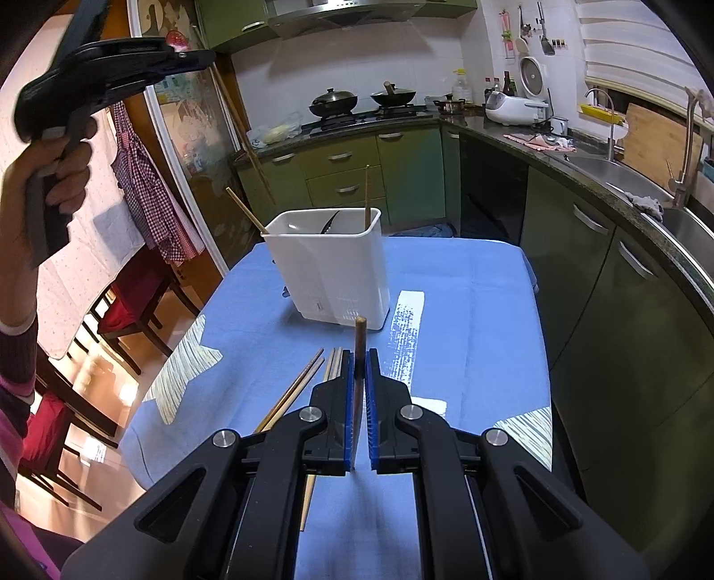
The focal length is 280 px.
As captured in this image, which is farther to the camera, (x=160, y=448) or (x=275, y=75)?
(x=275, y=75)

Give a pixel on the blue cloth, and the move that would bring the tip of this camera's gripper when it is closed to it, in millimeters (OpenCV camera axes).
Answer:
[469,312], offset (163, -10, 242)

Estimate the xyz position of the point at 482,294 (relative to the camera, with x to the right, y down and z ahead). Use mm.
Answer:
(197, 0, 391)

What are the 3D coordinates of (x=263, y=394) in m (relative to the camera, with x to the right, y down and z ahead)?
(-0.121, 0.133, 0.336)

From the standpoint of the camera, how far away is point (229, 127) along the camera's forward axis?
1455mm

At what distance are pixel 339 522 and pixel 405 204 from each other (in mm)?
1774

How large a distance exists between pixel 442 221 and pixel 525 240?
1035 millimetres

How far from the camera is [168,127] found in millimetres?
844

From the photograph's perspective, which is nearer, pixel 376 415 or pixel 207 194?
pixel 376 415

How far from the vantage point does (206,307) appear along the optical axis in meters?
0.508

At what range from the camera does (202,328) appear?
46.0 cm

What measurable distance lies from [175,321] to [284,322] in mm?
1729

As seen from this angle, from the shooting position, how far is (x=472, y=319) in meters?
0.361

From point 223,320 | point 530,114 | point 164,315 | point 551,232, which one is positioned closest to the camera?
point 223,320

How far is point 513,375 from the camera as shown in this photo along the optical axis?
28.3 centimetres

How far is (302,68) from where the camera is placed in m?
1.472

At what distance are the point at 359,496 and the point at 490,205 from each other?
120.7cm

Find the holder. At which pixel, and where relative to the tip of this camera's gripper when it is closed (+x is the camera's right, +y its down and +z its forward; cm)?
[330, 272], offset (-2.9, -6.2, 19.7)

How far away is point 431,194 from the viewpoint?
66.66 inches
